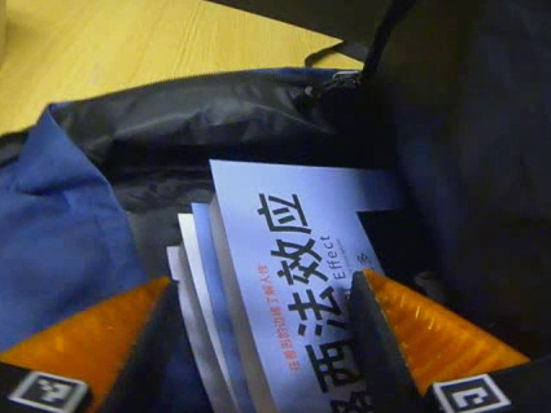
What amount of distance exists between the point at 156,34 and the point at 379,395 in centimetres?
39.4

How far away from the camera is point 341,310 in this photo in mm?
155

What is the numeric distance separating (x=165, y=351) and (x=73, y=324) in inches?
1.27

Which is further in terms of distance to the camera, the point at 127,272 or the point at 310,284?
the point at 127,272

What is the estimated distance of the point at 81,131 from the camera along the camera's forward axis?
0.195m

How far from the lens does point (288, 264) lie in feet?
0.523

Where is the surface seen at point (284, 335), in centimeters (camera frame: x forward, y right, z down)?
(14.3, 0.3, 5.4)

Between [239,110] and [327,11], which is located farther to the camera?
[327,11]

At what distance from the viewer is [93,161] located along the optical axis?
0.197m

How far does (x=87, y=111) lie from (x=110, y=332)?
0.476 ft

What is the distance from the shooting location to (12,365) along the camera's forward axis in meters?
0.074

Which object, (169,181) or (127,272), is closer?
(127,272)

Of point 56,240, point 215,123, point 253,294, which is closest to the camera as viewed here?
point 253,294

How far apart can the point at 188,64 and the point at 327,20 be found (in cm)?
21.7

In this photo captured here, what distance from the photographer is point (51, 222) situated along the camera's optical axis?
180mm

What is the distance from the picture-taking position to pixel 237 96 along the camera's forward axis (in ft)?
0.700

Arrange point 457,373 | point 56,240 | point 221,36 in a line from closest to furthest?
point 457,373 < point 56,240 < point 221,36

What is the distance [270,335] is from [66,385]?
0.080 m

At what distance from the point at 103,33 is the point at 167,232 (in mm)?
260

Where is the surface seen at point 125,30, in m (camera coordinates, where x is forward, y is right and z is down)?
(0.350, -0.151, -0.191)

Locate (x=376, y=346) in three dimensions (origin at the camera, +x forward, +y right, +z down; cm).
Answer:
(11.4, 2.9, 4.9)

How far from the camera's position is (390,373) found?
98 millimetres

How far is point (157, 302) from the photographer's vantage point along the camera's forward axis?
134 mm
